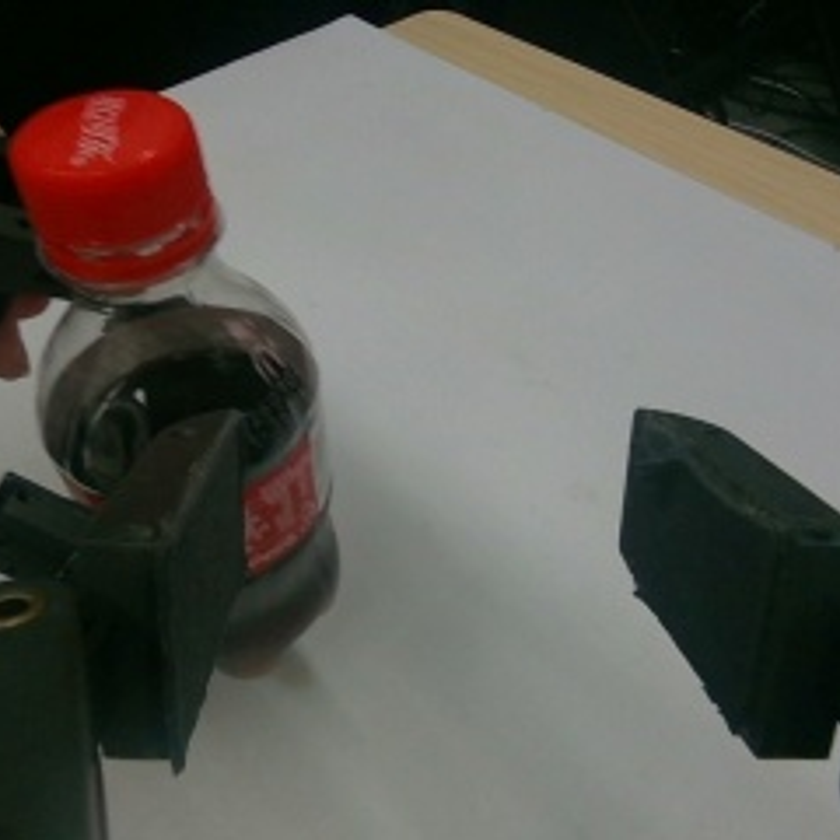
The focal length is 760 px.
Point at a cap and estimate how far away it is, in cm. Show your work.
Location: (103, 152)
Endpoints: (85, 97), (146, 280)
Apparent size = √((146 − 85)² + (280 − 97)²) = 193 px
True size ≈ 3.1 cm
Depth = focal length × true size ÷ apparent size = 760 × 3.1 ÷ 193 = 12.2 cm
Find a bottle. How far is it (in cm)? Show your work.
Location: (180, 341)
Endpoints: (41, 399), (312, 367)
Apparent size = √((312 − 41)² + (399 − 367)²) = 273 px
True size ≈ 5.5 cm
Depth = focal length × true size ÷ apparent size = 760 × 5.5 ÷ 273 = 15.3 cm
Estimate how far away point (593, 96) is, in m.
0.53
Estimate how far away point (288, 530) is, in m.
0.17
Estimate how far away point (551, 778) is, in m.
0.23
